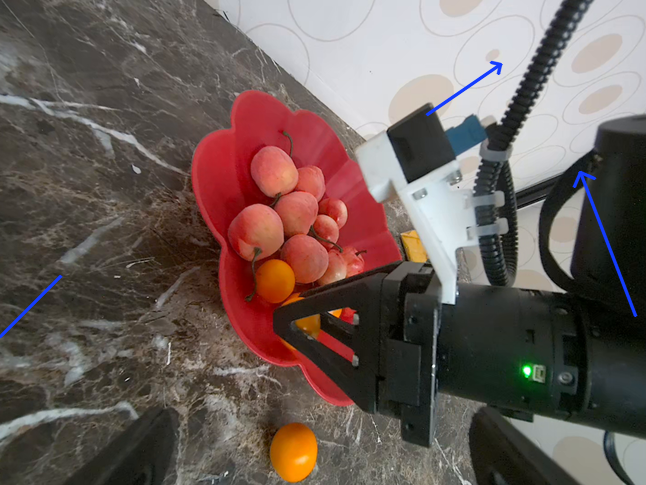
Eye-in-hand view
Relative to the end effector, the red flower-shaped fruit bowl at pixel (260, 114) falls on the left.
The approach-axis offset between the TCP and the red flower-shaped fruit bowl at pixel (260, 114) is 22.3 centimetres.
